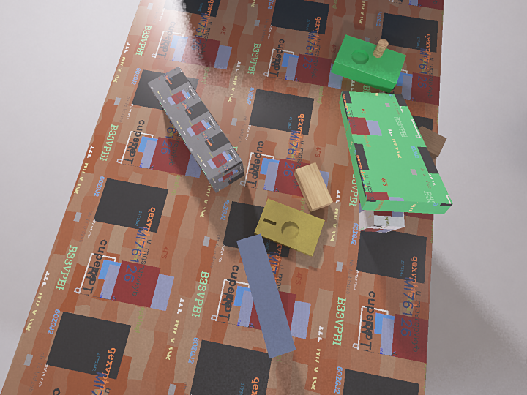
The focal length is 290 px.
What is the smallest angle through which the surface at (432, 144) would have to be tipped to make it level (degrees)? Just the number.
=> 0
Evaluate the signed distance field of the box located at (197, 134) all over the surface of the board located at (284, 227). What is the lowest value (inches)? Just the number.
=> 2
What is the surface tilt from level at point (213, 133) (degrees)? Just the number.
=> 0
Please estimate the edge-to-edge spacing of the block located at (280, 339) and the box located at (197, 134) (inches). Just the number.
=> 4
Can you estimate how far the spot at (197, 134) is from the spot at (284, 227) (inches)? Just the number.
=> 7
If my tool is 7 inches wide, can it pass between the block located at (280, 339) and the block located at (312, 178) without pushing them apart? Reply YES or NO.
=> NO
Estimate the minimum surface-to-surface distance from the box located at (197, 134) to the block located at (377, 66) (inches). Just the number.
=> 9
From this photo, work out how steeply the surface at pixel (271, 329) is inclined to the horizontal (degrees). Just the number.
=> 0
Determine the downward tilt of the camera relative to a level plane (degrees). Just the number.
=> 76
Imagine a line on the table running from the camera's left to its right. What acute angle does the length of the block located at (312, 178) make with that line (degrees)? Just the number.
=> 70
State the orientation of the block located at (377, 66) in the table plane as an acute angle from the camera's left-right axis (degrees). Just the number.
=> 22
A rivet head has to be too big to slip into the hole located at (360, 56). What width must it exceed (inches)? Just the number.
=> 1
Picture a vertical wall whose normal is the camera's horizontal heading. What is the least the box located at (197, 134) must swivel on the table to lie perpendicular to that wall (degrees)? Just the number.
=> 35
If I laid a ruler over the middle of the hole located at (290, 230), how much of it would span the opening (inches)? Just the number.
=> 1
